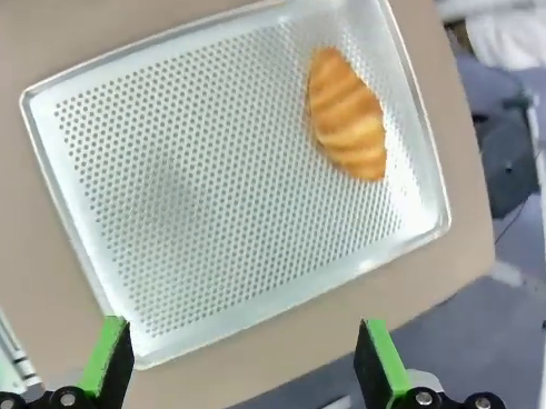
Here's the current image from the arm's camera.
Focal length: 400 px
How far is the spot at 26,71 to the spot at 415,73, in inches? Tell me briefly. Roughly 16.8in in a straight line.
What's the spatial distance between the spot at 304,232 and the spot at 234,202, in inches? Tell me briefly. 3.3in
the spot at 304,232 vs the spot at 26,71, which is further away
Answer in a sentence. The spot at 304,232 is deeper.
Along the viewing direction, how far away is the spot at 319,271, in inches? Tell me briefly. Roughly 17.3in.
Between the spot at 415,73 and the spot at 6,251, what's closest to the camera? Answer in a sentence. The nearer one is the spot at 6,251.
